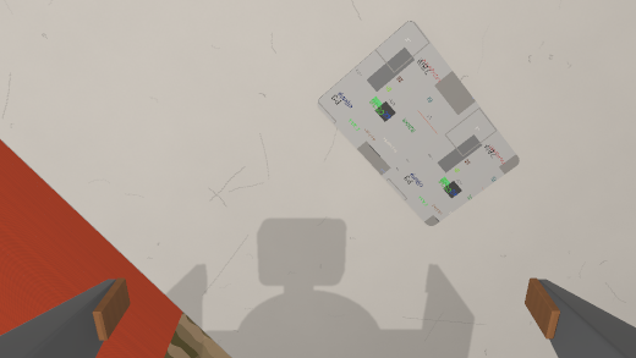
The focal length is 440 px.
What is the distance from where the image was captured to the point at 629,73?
7.36 inches

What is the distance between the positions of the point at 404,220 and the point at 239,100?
9.8 centimetres

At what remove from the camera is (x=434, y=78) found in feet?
0.618

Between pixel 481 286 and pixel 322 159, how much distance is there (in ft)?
0.370

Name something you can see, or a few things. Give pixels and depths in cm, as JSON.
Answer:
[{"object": "card", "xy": [418, 125], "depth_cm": 19.7}]

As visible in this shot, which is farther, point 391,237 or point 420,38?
point 391,237

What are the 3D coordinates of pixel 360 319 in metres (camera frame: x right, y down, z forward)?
(0.024, 0.077, 0.245)

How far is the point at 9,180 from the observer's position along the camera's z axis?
0.641 m

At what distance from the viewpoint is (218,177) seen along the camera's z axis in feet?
0.689

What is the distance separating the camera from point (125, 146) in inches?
8.03

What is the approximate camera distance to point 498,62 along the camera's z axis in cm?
18.6

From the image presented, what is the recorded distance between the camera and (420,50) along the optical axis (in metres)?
0.184

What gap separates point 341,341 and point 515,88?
0.163m

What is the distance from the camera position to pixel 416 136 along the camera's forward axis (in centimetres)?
19.9

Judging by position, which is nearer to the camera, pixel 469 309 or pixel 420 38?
pixel 420 38

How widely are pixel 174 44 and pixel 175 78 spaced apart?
1.4cm

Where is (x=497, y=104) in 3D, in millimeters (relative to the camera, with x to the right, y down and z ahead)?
(80, -33, 194)

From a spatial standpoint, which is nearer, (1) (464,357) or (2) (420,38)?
(2) (420,38)
